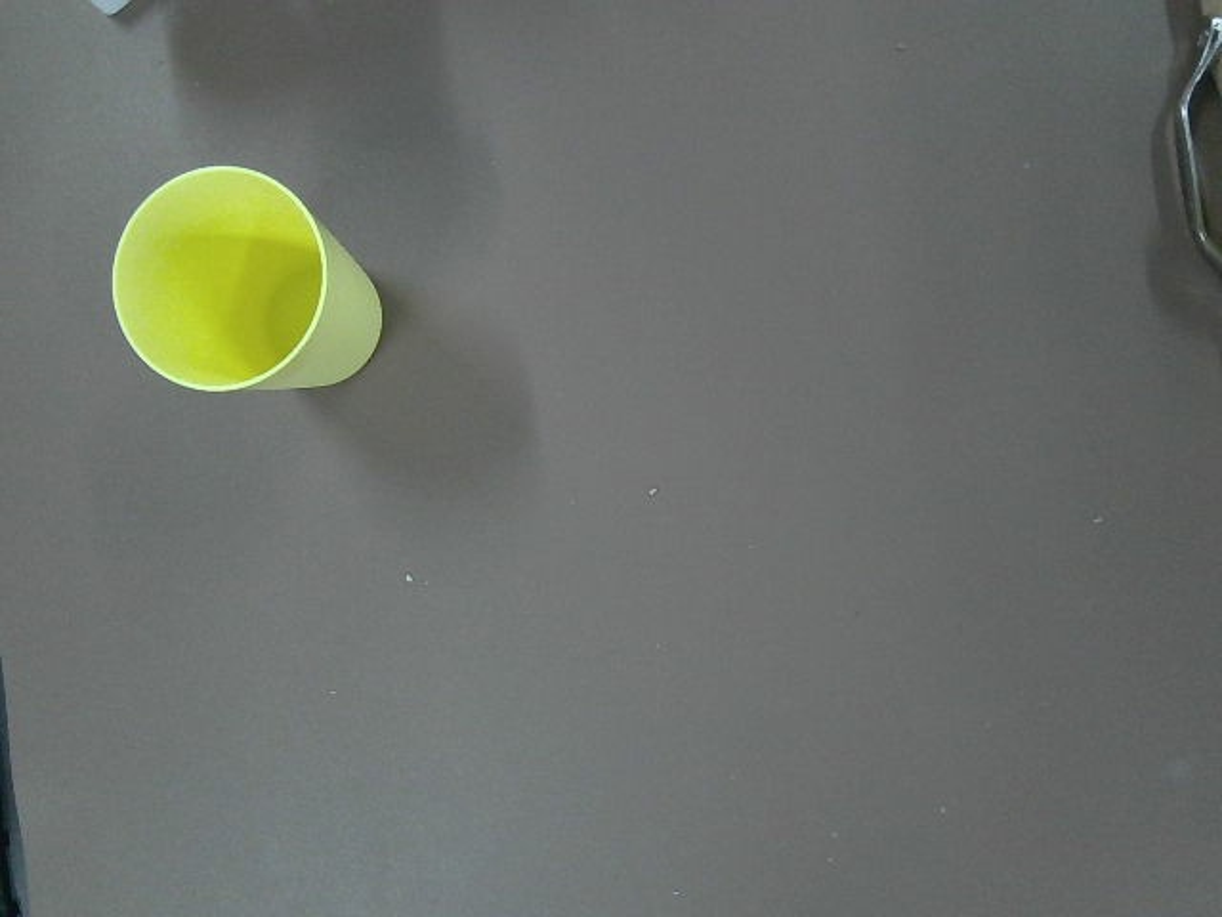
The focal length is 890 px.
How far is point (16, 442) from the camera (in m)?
0.38
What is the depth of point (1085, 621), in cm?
34.0
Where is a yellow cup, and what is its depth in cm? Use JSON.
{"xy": [239, 295], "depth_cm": 35.4}
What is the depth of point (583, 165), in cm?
36.3
